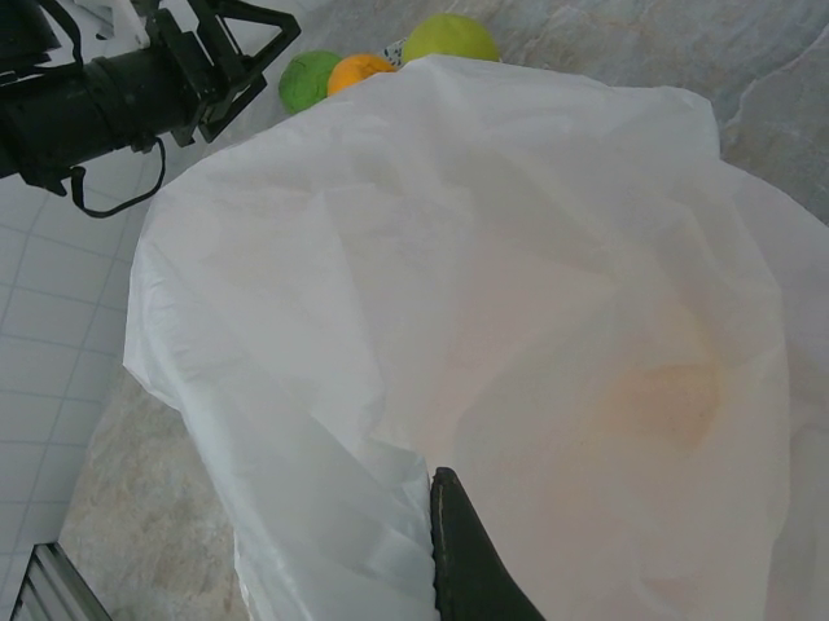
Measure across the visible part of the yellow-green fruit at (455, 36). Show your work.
True span: about 5.4 cm
Opposite edges: (408, 37), (491, 36)
Span in the image = sqrt((491 - 408)^2 + (37 - 36)^2) = 83 px
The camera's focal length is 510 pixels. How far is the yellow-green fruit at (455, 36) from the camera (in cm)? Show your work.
Depth = focal length * true span / span in the image = 510 * 5.4 / 83 = 33.2 cm
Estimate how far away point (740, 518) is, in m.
0.215
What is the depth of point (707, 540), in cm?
22.0
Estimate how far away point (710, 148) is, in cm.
25.1
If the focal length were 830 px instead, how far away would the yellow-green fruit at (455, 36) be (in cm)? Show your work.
Depth = focal length * true span / span in the image = 830 * 5.4 / 83 = 54.0 cm
